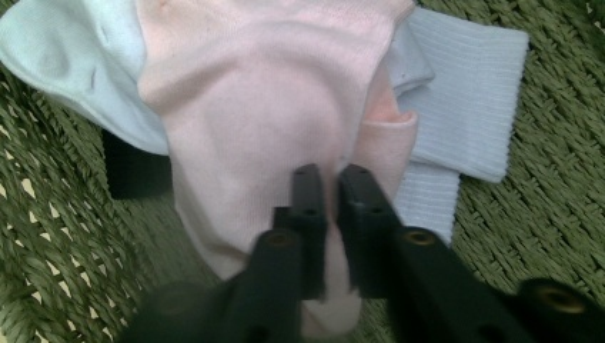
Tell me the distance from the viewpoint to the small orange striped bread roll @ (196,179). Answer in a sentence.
I can't see the small orange striped bread roll here.
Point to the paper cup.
I'd need a view that shows the paper cup, and this one doesn't.
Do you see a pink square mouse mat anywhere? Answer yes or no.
no
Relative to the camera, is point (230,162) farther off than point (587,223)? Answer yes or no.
no
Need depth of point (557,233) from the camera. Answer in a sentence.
I'd say 145 mm.
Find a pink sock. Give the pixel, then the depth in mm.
(273,100), 92 mm
